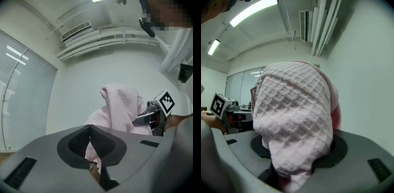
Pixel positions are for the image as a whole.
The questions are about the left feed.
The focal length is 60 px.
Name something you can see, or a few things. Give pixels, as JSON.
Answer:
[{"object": "towel", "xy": [121, 110]}]

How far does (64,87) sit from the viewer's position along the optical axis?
149.7cm

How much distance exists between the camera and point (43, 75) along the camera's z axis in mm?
1023

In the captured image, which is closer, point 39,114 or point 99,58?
point 39,114

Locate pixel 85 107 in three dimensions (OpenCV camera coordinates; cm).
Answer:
(-21.9, 22.3, 114.3)

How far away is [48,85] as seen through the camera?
117.3cm

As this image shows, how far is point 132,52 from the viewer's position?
1169 mm

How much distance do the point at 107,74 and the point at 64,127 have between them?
5.193 ft

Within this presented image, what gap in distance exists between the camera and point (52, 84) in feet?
4.290

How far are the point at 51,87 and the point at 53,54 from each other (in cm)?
107.3

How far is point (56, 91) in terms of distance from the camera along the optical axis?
141.4cm

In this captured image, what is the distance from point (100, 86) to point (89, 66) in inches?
27.78

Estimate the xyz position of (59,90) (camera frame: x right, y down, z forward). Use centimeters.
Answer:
(-112.8, -19.5, 151.1)

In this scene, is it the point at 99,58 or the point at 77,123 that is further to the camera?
the point at 99,58

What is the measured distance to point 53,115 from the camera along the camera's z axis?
1.251 m

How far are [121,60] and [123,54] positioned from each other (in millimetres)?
277

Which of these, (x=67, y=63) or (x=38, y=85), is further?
(x=67, y=63)

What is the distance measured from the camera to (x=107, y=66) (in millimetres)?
1262
